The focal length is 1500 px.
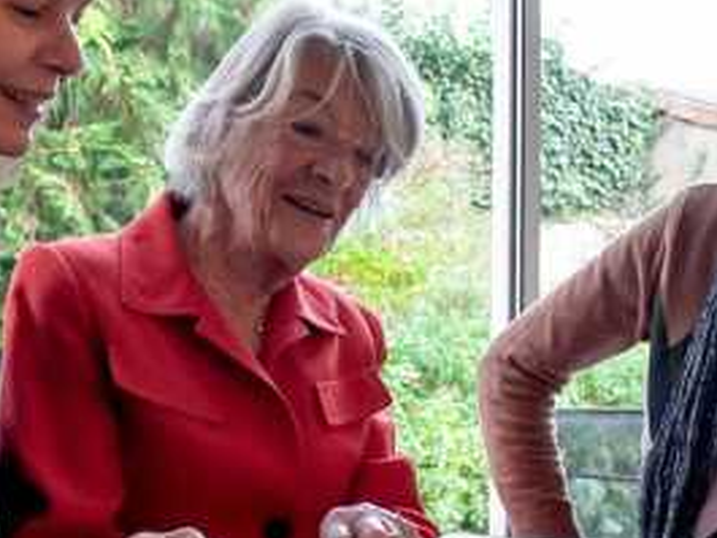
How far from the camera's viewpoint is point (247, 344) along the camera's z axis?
5.42ft

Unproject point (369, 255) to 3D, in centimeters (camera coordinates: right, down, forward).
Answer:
(2, -2, 278)

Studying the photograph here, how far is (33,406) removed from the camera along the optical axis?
1.46 m

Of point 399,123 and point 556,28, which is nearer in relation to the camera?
point 399,123

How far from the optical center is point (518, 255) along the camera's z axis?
2894 millimetres

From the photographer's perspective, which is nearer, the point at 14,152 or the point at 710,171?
the point at 14,152

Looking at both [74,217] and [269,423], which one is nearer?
[269,423]

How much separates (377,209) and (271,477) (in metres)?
0.44

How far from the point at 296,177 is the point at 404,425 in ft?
4.08

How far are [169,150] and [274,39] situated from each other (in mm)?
185

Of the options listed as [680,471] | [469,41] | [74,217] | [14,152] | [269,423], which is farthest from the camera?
[469,41]

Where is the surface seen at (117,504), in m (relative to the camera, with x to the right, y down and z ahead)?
(-0.23, 0.23, 1.44)

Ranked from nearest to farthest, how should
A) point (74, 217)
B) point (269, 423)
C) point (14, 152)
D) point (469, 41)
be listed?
point (14, 152) → point (269, 423) → point (74, 217) → point (469, 41)

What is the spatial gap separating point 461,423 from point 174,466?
1435 mm

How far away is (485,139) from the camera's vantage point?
115 inches

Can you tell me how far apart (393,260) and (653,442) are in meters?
0.85

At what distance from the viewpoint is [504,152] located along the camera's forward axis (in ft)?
9.53

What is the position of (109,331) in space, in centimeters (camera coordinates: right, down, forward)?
(-26, 6, 154)

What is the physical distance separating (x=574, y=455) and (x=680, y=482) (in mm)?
1073

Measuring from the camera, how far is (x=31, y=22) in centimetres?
129

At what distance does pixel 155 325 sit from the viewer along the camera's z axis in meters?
1.57

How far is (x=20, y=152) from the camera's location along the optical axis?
53.4 inches

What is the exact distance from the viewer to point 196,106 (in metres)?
1.73
